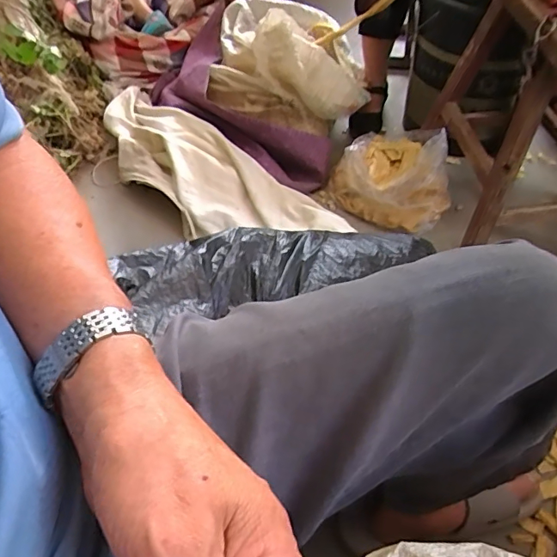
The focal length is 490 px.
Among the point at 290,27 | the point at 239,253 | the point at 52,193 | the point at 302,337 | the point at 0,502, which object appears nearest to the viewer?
the point at 0,502

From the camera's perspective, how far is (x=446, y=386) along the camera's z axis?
1.030 ft

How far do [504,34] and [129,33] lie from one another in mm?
1004

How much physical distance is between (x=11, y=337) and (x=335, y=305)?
19.7cm

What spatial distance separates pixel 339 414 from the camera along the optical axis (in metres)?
0.32

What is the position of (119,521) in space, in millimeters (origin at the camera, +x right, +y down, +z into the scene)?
(-55, 83, 168)

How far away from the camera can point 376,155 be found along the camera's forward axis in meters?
1.09

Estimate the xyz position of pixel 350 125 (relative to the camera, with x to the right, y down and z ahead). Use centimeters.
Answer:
(19.2, -41.0, 130.1)

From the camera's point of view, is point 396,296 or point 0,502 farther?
point 396,296

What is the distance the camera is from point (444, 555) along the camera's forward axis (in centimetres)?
31.3

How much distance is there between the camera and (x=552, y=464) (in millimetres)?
718

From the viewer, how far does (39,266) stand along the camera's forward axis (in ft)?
0.81

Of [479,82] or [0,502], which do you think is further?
[479,82]

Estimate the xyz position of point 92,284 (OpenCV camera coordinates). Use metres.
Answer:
(-0.092, 0.003, 0.242)

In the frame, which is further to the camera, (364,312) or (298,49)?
(298,49)

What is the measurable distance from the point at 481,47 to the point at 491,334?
2.916 feet

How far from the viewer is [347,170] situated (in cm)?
107.2

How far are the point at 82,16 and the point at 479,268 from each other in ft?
4.79

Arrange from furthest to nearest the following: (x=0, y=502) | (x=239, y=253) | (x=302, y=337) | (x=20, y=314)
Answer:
(x=239, y=253) > (x=302, y=337) > (x=20, y=314) > (x=0, y=502)

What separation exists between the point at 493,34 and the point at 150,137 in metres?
0.74

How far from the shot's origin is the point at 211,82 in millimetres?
1175

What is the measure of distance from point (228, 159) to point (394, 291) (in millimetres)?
816

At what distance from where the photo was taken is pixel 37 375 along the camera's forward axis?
0.747 ft
